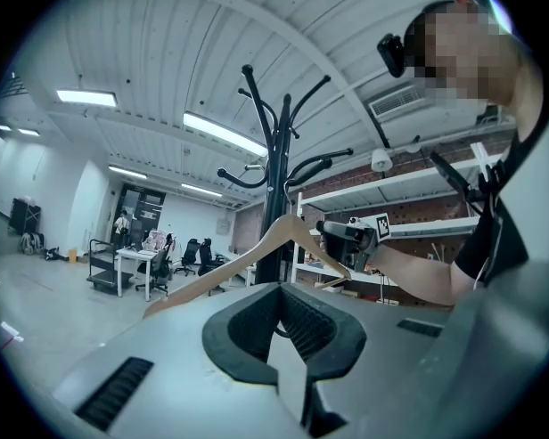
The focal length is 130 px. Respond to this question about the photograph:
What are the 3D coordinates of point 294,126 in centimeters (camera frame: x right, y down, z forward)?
(28.3, -132.8, 168.9)

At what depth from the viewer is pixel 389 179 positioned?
0.98m

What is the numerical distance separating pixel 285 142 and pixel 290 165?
8.531 feet

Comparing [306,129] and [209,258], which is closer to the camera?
[306,129]

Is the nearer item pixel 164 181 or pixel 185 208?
pixel 164 181

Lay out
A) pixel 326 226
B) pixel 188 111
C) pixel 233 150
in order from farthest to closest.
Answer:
pixel 233 150, pixel 188 111, pixel 326 226

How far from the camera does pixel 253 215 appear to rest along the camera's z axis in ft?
14.44

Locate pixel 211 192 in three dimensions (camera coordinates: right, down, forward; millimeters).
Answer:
(-1832, -780, 3683)

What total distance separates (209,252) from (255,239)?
1366 mm

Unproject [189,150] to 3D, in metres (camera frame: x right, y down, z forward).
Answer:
(-1.799, -1.468, 2.388)

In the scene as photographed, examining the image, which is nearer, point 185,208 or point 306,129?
point 306,129

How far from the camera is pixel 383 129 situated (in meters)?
1.11

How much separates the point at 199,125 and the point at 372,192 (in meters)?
2.16

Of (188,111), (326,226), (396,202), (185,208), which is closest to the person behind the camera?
(326,226)

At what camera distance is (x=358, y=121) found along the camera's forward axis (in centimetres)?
139.6

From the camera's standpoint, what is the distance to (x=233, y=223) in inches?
218.55

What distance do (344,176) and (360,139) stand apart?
659 millimetres

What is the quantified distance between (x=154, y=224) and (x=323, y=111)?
19.773 feet

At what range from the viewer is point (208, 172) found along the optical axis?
3.30 metres

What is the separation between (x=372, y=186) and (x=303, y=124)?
1.30 meters

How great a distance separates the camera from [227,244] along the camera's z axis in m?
5.33

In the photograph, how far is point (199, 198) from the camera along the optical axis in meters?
4.74

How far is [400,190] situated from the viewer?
3.482 ft
